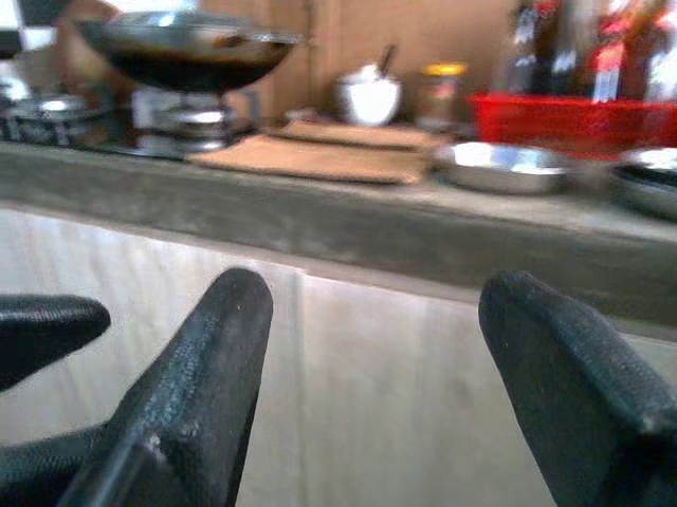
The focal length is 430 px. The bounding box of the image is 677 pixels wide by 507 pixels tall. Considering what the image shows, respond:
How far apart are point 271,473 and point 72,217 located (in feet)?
1.518

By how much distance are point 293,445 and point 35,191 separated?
50.7 centimetres

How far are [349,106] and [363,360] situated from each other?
0.521 m

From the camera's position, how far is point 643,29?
59.3 cm

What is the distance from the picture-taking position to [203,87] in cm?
68.8

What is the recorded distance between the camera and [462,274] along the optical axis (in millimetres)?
403

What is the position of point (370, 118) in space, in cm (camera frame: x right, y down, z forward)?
(6.1, -24.5, 82.5)

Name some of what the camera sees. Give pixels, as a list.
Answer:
- steel bowl [506, 166]

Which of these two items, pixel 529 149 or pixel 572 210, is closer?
pixel 572 210

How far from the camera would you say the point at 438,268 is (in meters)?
0.410

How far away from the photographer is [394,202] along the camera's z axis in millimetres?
412

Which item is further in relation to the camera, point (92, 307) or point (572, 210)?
point (572, 210)

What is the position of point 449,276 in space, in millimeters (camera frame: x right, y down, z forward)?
(105, 28, 409)

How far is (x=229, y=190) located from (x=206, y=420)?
432 millimetres

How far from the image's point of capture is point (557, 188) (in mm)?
448

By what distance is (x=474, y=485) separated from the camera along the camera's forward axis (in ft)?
1.609

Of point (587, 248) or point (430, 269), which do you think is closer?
point (587, 248)

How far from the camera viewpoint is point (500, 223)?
375mm
